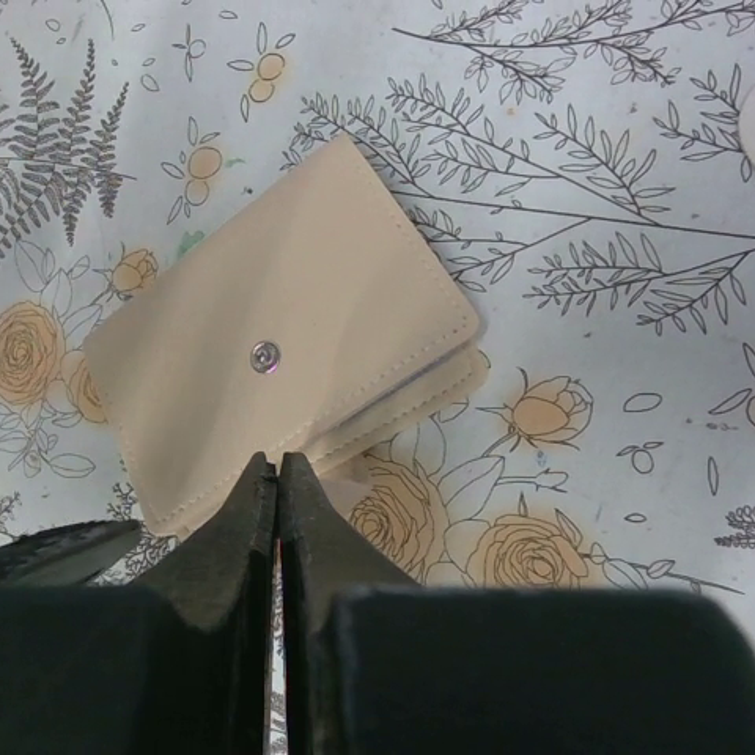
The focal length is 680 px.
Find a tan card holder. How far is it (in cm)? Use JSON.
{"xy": [293, 346], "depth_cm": 18.4}
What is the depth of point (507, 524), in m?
0.17
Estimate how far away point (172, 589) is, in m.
0.08
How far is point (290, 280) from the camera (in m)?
0.19
